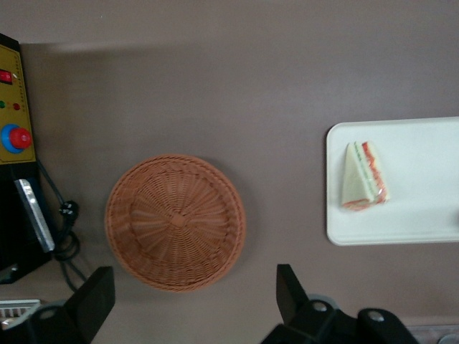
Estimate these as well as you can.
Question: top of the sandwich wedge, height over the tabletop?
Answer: about 33 mm

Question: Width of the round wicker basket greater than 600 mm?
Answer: no

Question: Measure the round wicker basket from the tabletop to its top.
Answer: about 55 mm

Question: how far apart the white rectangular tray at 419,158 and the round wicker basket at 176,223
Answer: about 544 mm

